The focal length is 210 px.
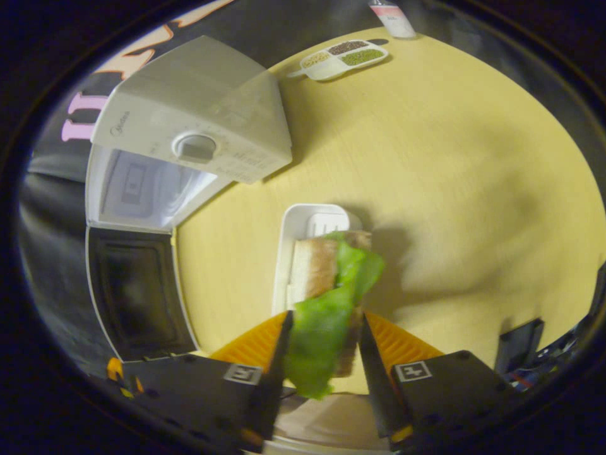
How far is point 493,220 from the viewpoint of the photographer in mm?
135

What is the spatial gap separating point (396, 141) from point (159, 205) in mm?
541

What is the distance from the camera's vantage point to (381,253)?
203mm

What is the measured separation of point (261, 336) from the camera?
0.346ft

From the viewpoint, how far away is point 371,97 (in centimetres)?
21.6

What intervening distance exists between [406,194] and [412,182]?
0.052ft

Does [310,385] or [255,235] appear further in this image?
[255,235]

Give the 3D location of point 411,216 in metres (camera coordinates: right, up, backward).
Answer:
(0.111, 0.014, -0.188)

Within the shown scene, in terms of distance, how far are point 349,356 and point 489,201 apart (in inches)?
8.29

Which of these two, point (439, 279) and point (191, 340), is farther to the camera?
point (191, 340)

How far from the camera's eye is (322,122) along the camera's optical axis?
25.6 centimetres

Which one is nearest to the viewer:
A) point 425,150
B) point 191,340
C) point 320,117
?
point 425,150

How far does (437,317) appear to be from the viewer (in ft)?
0.52

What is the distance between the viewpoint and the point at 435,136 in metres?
0.17

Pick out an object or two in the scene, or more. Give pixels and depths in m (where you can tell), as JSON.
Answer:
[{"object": "sandwich", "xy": [322, 297]}, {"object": "table", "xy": [454, 189], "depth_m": 0.162}, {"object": "white tray", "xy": [306, 234]}]

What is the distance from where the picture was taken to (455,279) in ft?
0.51

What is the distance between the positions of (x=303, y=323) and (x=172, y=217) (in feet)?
1.43

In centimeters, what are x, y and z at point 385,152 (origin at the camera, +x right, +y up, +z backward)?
(9.3, 10.0, -20.6)
